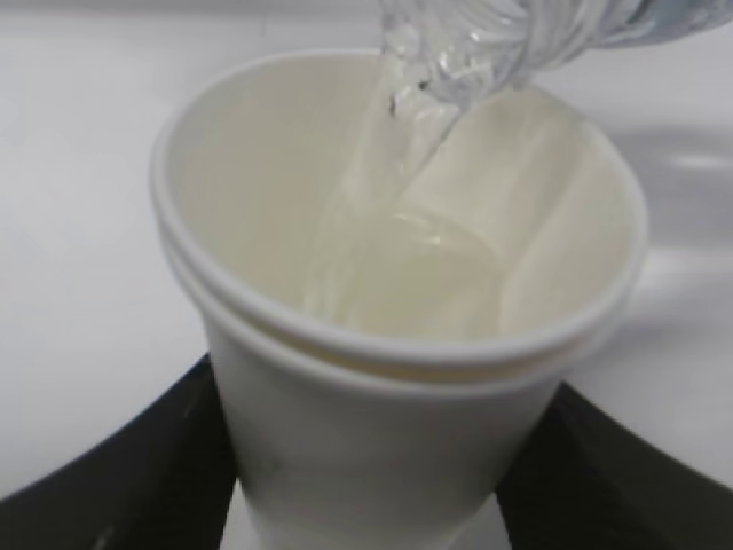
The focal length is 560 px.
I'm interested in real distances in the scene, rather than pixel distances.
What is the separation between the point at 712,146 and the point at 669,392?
165mm

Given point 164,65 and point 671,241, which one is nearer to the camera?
point 671,241

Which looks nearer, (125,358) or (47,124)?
(125,358)

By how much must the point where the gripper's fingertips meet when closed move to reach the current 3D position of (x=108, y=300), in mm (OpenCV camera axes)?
(-88, -10, 72)

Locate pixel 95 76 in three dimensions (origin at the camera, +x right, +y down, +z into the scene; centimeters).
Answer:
(-14.1, -9.2, 29.3)

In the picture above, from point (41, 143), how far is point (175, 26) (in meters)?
0.121

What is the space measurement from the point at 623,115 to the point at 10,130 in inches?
11.96

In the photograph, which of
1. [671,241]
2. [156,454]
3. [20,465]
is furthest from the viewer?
[671,241]

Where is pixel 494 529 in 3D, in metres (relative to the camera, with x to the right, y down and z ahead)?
(0.032, 0.071, 0.145)

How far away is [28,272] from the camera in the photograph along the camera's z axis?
200 mm

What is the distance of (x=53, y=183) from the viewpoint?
0.234 meters

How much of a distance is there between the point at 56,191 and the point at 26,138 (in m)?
0.045

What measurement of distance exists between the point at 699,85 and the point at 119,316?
33.6cm

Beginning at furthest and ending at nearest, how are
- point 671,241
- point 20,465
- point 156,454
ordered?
1. point 671,241
2. point 20,465
3. point 156,454

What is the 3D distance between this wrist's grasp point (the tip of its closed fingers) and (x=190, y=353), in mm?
81

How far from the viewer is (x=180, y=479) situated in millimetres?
77

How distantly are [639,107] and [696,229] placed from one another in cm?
10.2

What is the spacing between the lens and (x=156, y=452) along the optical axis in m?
0.076

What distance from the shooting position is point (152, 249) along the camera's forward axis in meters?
0.211

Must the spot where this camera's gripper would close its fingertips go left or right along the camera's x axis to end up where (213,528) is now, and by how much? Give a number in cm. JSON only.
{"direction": "left", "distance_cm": 2.5}

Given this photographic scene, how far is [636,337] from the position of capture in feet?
0.643

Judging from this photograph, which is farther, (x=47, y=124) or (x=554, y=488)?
(x=47, y=124)

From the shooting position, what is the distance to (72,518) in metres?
0.061

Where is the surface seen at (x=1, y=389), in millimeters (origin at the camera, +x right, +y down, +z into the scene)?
(-109, 40, 168)

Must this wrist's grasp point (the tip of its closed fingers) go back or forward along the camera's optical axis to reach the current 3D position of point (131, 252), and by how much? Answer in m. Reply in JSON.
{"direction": "forward", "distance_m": 0.088}

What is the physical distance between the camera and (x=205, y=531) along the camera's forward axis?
3.52 inches

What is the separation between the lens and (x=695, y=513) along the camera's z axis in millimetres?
61
